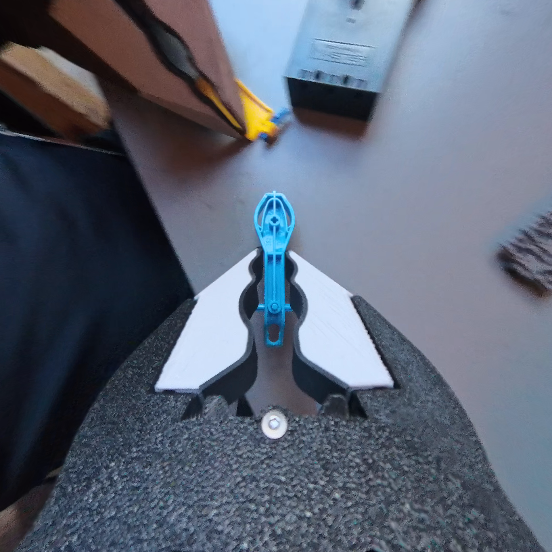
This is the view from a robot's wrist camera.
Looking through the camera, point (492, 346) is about six inches away.
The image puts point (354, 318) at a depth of three inches.
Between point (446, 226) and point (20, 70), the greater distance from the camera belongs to point (20, 70).
